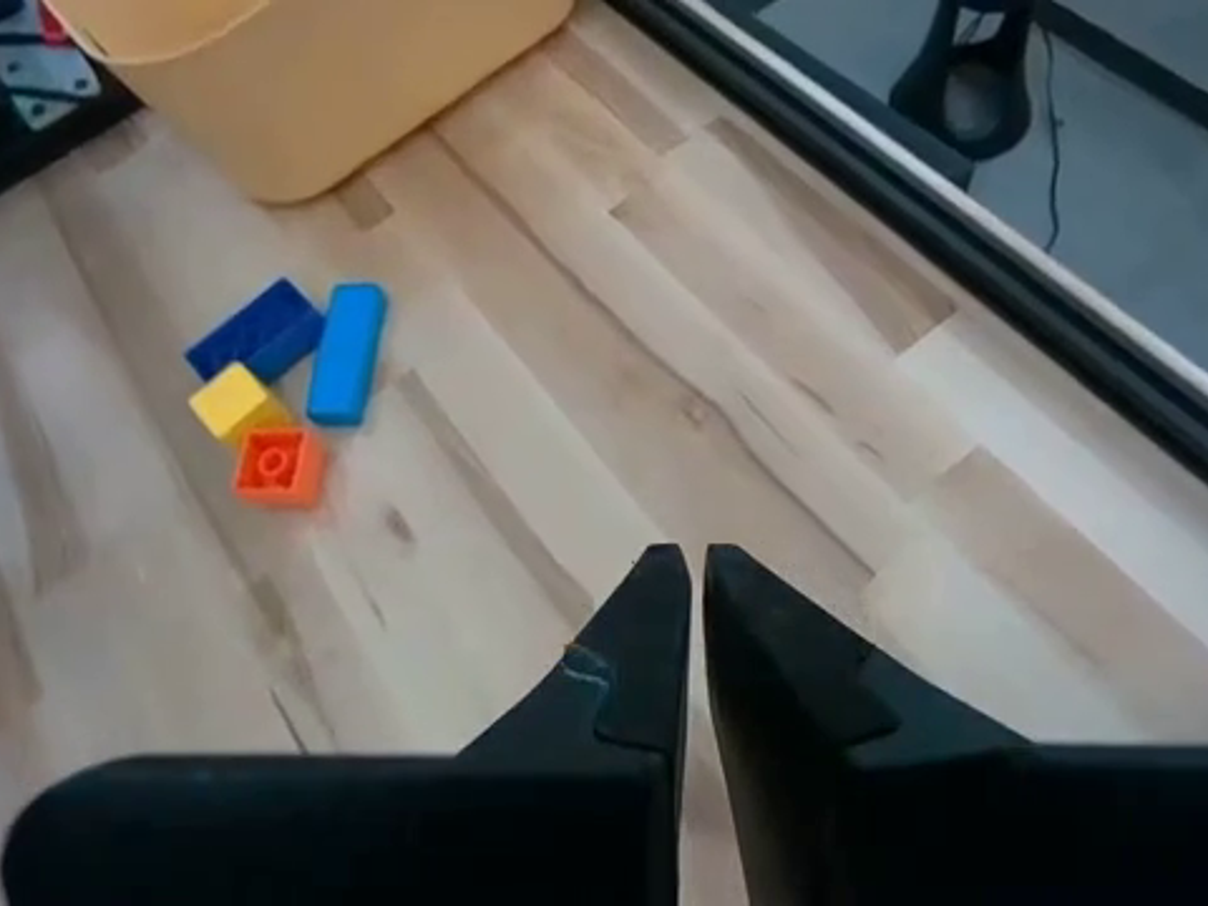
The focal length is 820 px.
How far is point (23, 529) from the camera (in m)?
0.41
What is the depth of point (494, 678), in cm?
34.1
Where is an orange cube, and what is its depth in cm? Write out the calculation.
Location: (285, 451)
Edges: (237, 468), (323, 468)
Size in the image = 323 - 237 = 86 px
True size: about 3.9 cm
Depth = focal length * true size / size in the image = 820 * 3.9 / 86 = 37.2 cm
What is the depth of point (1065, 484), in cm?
34.1
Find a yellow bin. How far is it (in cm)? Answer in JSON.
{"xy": [295, 84], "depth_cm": 40.1}
